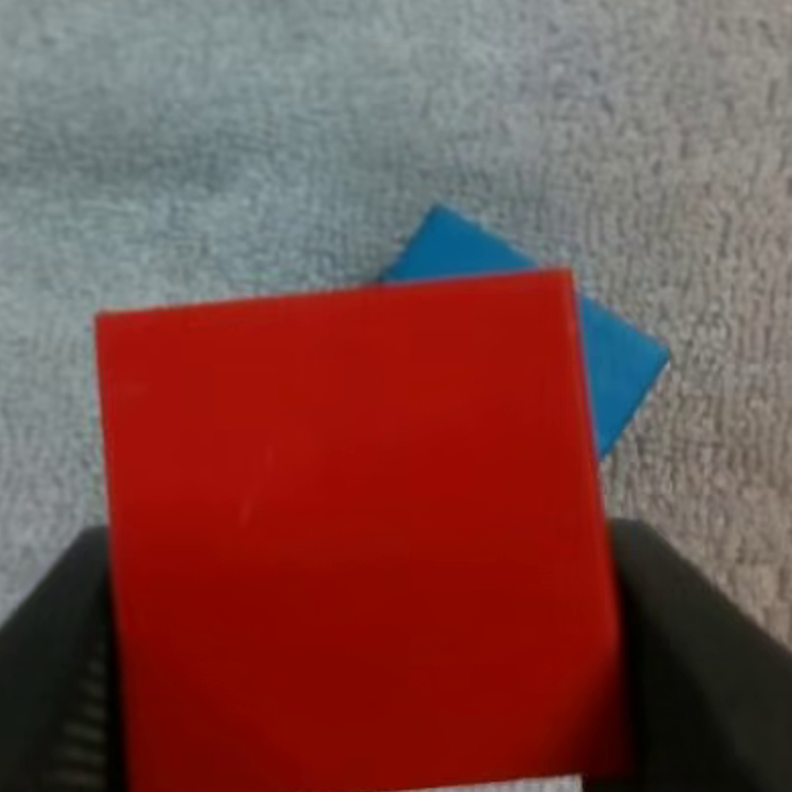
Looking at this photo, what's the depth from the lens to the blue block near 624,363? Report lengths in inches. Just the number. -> 6.6
